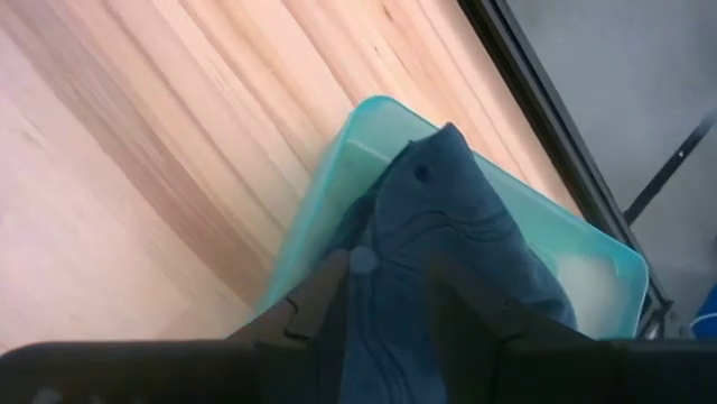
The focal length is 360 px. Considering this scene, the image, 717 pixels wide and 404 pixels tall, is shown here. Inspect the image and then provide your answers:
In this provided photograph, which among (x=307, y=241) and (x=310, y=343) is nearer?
(x=310, y=343)

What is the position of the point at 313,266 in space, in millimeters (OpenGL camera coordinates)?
(-29, -42, -245)

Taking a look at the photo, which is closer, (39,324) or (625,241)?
(39,324)

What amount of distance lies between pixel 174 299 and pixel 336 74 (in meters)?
0.181

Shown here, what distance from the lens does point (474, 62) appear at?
0.301 metres

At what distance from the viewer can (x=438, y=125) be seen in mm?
286

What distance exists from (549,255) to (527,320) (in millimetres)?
280

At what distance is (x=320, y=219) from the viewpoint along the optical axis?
24.8cm

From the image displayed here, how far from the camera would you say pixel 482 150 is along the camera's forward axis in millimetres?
301

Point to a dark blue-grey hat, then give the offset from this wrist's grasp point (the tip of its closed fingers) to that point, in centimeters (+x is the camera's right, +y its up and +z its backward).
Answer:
[449, 247], offset (4.0, -0.5, -8.6)

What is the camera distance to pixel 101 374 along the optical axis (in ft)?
0.114

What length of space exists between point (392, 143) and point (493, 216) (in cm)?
9.8

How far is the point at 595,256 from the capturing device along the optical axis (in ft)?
0.949

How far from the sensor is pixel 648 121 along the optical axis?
66.44 inches

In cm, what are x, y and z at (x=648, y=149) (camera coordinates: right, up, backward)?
(136.6, 25.1, -168.2)

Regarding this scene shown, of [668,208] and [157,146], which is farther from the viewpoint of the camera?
[668,208]

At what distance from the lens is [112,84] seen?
8.21 inches

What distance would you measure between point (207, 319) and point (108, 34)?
178 mm
